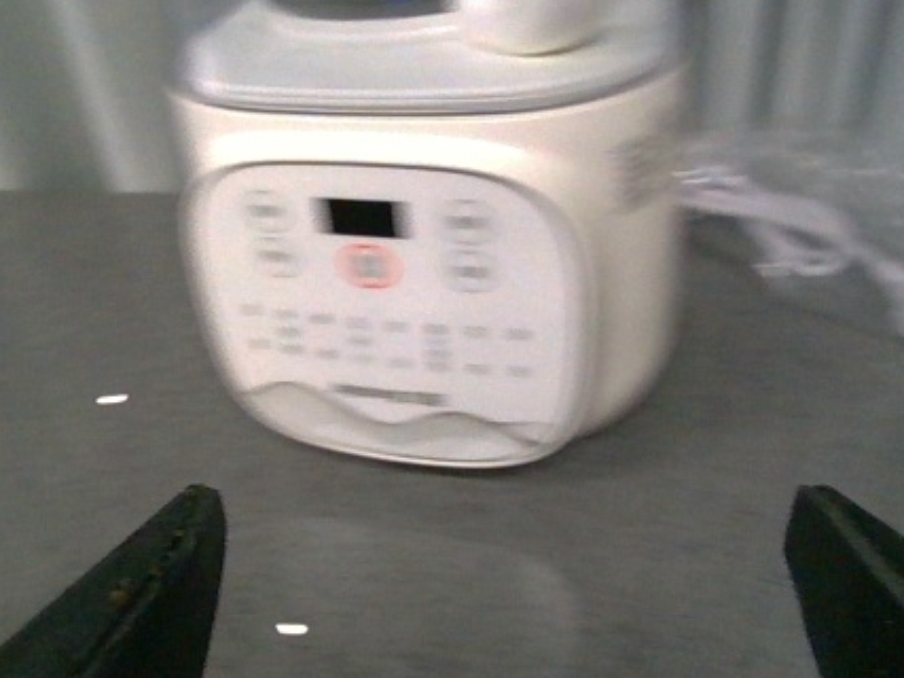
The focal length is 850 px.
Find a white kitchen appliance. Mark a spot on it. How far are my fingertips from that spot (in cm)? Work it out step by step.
Where the fingertips would meet: pixel (489, 509), depth ~ 10.0 cm
White kitchen appliance: pixel (428, 106), depth ~ 26.5 cm
Forward = object depth - fingertip depth = 26.5 - 10.0 = 16.5 cm
Right of the fingertips ~ -0.6 cm
Down from the fingertips ~ -8.9 cm
Distance = sqrt(forward**2 + right**2 + down**2) = sqrt(16.5**2 + (-0.6)**2 + (-8.9)**2) = 18.8 cm
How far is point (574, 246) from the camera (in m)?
0.274
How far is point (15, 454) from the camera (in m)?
0.422
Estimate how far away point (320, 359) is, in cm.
33.1
